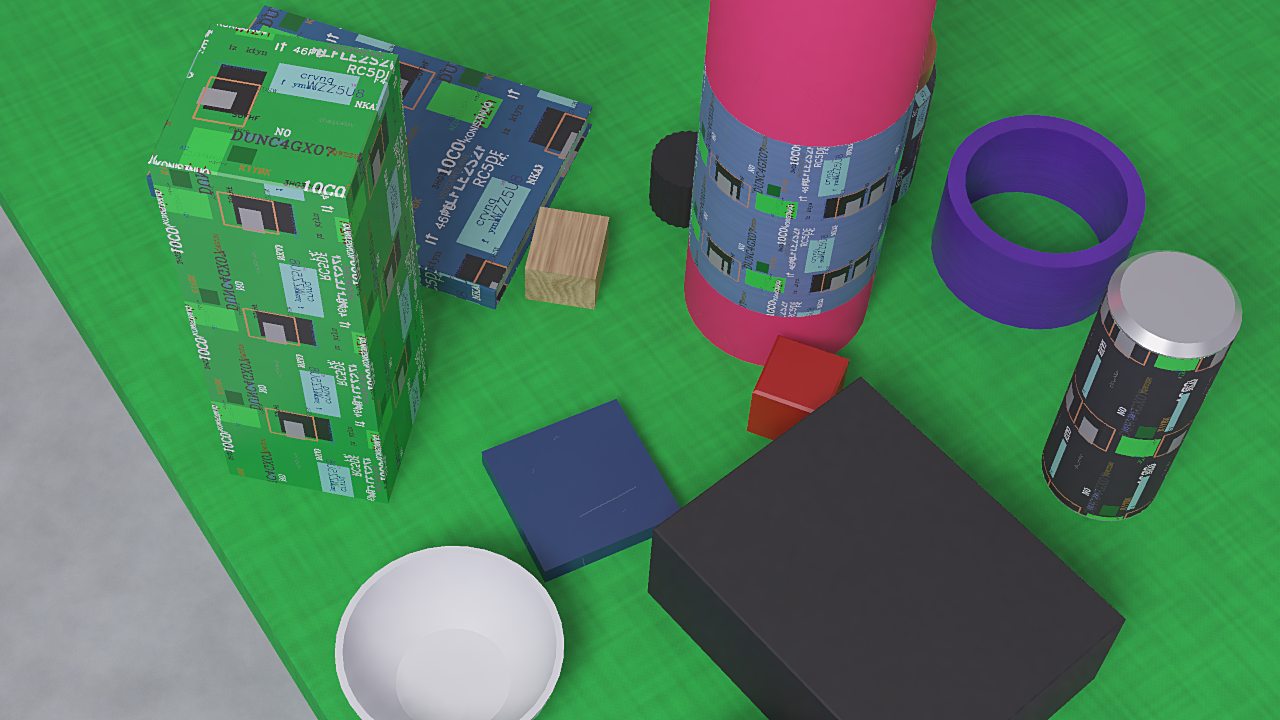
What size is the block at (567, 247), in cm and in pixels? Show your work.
Real size ≈ 4.4 cm
Edge pixels: (559, 303), (573, 212)
Apparent size = √((573 - 559)² + (303 - 212)²) = 92 px
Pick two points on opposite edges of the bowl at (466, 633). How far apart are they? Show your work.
Real size ≈ 9.0 cm
Edge pixels: (337, 633), (562, 633)
Apparent size = 562 - 337 = 225 px
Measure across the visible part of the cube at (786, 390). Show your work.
Real size ≈ 3.0 cm
Edge pixels: (757, 381), (822, 403)
Apparent size = √((822 - 757)² + (403 - 381)²) = 69 px
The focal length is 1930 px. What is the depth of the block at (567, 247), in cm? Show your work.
Distance = focal length · real size / apparent size = 1930 · 4.4 / 92 = 92.3 cm
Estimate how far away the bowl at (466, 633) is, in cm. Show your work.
Distance = focal length · real size / apparent size = 1930 · 9.0 / 225 = 77.2 cm
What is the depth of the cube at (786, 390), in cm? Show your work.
Distance = focal length · real size / apparent size = 1930 · 3.0 / 69 = 83.9 cm
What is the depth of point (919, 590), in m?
0.77
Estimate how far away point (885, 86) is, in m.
0.75
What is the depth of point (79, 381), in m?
1.74
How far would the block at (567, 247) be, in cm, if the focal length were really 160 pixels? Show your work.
Distance = focal length · real size / apparent size = 160 · 4.4 / 92 = 7.7 cm
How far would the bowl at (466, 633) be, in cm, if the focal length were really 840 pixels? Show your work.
Distance = focal length · real size / apparent size = 840 · 9.0 / 225 = 33.6 cm
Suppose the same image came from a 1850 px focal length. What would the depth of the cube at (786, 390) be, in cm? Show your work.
Distance = focal length · real size / apparent size = 1850 · 3.0 / 69 = 80.4 cm
